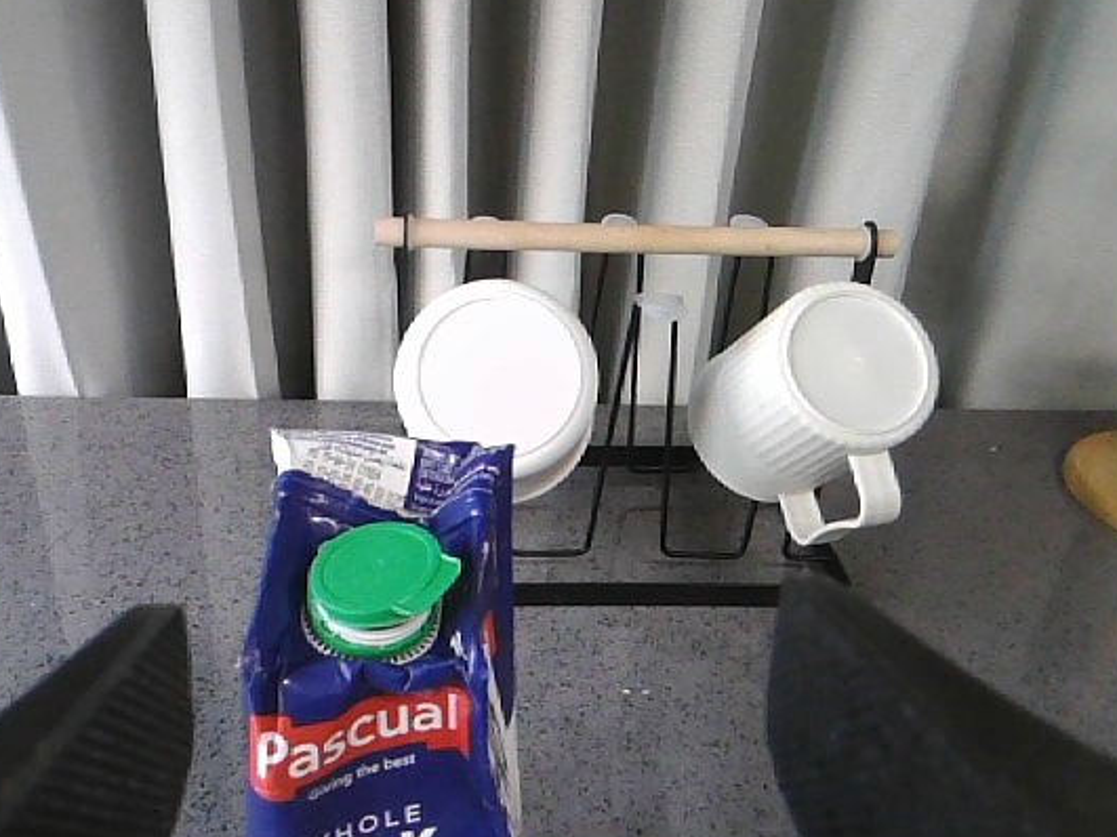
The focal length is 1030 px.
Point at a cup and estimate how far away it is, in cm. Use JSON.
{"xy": [808, 400], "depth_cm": 42.3}
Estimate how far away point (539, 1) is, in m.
0.554
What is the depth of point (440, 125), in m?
0.580
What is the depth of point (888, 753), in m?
0.085
